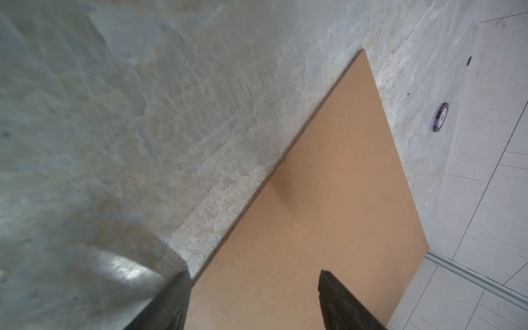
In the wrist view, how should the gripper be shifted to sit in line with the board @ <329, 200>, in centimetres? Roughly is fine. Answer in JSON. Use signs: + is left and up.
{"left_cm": -6, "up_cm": 0}
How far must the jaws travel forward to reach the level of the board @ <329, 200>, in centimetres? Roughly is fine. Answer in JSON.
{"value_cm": 6}
